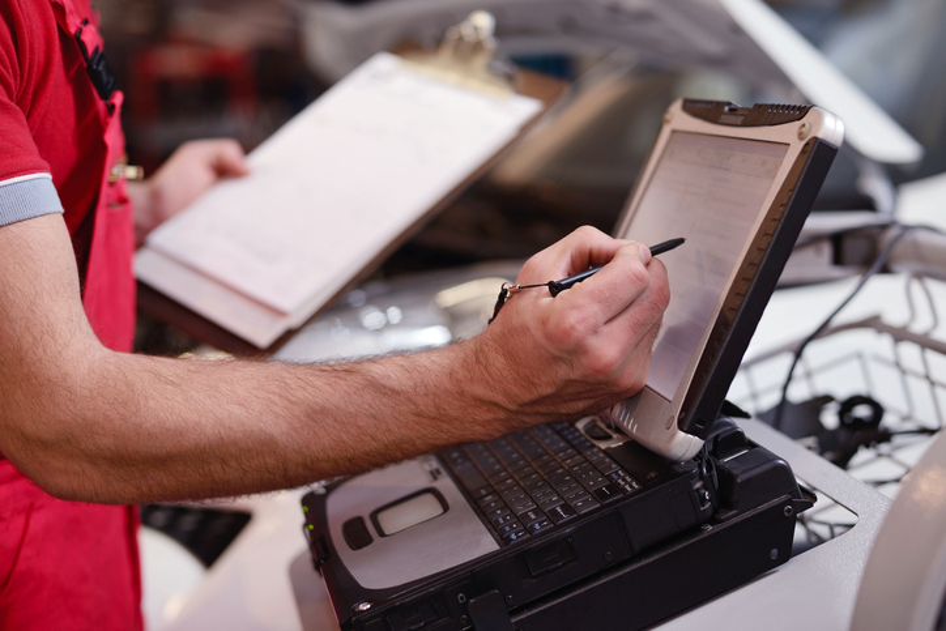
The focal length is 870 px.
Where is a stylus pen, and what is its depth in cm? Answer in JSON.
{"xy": [593, 271], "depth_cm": 58.6}
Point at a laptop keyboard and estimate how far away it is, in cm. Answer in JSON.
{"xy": [537, 478], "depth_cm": 64.1}
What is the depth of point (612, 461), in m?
0.64
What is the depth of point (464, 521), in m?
0.62
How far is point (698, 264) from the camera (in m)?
0.63
